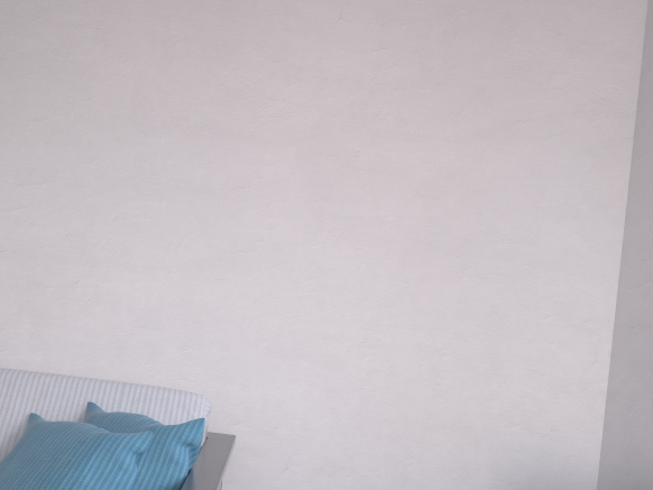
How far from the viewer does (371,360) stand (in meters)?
2.71

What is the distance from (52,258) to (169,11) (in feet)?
2.47

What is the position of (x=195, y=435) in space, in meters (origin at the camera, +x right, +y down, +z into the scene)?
(-0.29, 0.42, 2.17)

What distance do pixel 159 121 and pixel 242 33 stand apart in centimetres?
34

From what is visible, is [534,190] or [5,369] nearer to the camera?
[5,369]

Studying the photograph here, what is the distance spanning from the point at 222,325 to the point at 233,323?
1.2 inches

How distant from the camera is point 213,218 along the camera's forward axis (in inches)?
107

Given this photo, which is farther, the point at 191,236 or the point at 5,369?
the point at 191,236

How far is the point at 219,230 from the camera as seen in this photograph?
272 cm

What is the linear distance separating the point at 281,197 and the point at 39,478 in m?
1.01

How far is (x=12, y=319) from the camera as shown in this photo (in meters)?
2.69

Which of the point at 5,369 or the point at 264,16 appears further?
the point at 264,16

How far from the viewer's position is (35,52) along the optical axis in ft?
9.00

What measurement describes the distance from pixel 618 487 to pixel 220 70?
157 centimetres

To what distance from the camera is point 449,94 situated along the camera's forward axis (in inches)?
109

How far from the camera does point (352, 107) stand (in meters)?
2.76

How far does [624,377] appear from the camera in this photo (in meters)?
2.70

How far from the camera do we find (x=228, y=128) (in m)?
2.75

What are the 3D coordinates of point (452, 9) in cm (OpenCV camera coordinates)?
(35, -66, 279)

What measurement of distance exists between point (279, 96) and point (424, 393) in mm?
906

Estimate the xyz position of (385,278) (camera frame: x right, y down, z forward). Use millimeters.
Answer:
(161, 93, 2730)
